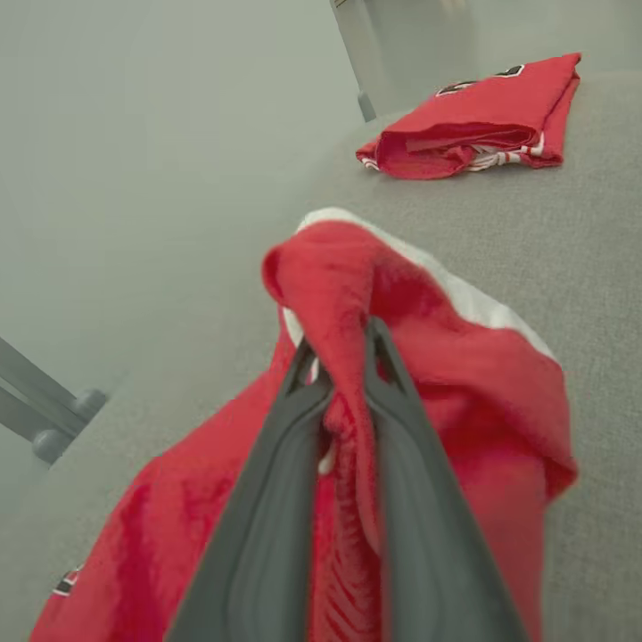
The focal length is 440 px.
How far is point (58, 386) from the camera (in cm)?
60.4
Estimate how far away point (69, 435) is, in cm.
62.0
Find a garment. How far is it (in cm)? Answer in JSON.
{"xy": [489, 123], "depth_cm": 36.4}
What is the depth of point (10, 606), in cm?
24.3
